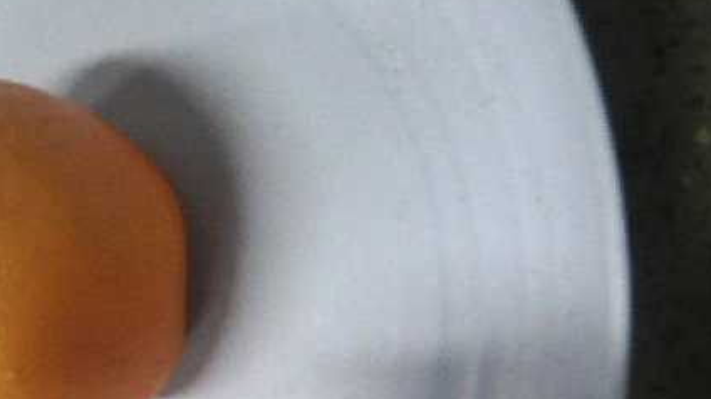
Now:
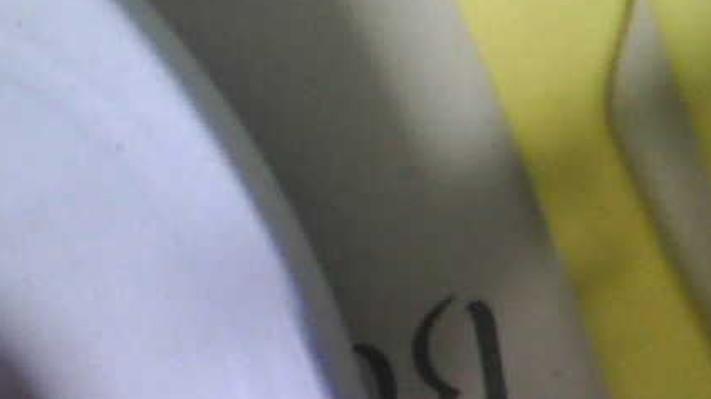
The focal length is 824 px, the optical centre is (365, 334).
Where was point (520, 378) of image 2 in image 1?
out of view
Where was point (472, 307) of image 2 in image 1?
out of view
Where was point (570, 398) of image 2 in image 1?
out of view
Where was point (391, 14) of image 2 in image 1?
out of view
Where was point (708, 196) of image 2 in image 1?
out of view
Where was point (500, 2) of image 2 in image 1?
out of view
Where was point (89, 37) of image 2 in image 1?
out of view
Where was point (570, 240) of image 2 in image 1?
out of view
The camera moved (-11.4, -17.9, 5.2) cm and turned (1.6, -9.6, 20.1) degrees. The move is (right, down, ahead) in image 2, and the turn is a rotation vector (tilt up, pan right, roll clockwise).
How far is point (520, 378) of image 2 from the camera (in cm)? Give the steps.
In image 1: out of view, so can't triangulate
Depth by eye ≈ 12.5 cm
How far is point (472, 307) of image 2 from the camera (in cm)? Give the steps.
In image 1: out of view, so can't triangulate
Depth by eye ≈ 12.7 cm
